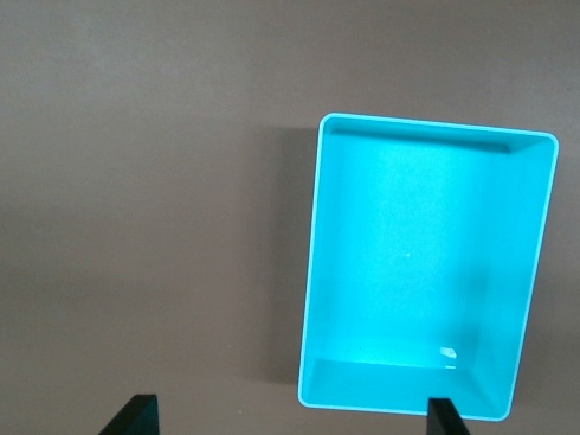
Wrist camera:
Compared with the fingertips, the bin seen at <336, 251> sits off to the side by 0.027 m right.
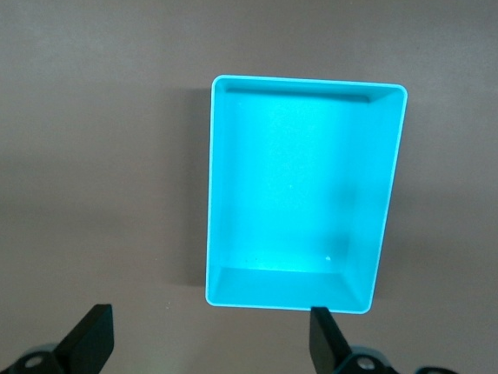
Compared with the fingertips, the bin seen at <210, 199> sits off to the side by 0.021 m left.
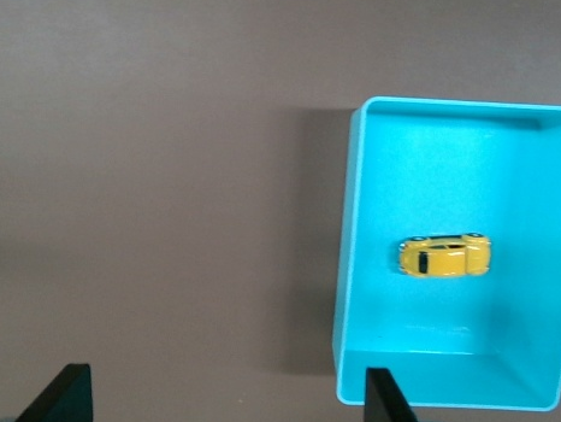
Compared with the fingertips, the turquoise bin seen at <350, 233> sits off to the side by 0.101 m right.
